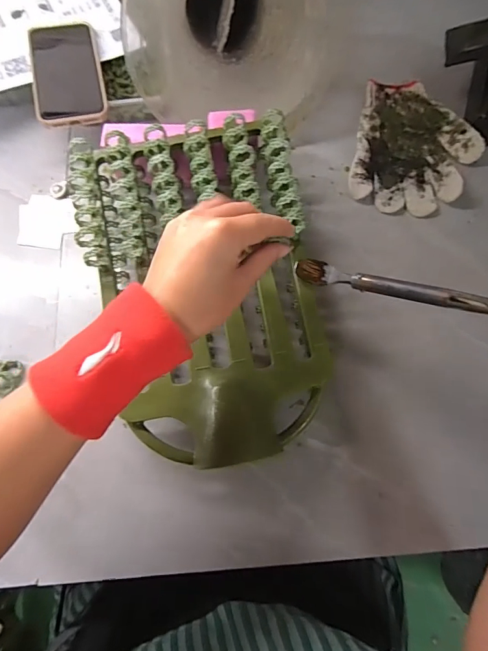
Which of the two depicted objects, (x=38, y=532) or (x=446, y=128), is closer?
(x=38, y=532)

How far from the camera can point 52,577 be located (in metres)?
0.359

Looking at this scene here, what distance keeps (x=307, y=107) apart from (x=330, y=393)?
1.082ft

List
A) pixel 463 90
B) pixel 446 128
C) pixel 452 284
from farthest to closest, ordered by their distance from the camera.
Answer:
pixel 463 90, pixel 446 128, pixel 452 284

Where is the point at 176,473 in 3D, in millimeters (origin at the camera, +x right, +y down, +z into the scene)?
(-67, 145, 388)

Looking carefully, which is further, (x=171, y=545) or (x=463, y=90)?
(x=463, y=90)

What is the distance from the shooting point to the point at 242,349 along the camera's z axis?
0.365 meters

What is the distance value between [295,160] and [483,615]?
19.22 inches

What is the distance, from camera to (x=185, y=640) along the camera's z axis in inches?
14.09

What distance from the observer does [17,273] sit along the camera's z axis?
451mm

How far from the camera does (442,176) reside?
48.0cm

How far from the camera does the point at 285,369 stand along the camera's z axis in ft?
1.175

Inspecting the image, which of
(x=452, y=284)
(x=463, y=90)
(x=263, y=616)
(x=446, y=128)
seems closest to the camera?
(x=263, y=616)

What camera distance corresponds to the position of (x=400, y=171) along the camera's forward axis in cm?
48.8

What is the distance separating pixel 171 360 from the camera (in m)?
0.264

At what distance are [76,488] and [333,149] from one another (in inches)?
19.40

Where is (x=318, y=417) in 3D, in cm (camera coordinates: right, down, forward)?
(7.5, 9.3, 40.0)

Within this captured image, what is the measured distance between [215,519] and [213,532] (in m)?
0.011

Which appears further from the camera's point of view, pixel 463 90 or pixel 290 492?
pixel 463 90

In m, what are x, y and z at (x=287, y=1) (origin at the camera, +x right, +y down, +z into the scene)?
(0.047, -0.353, 0.431)

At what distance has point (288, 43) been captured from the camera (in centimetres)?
45.5

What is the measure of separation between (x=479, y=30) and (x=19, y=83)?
0.547 meters

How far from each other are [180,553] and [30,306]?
0.994ft
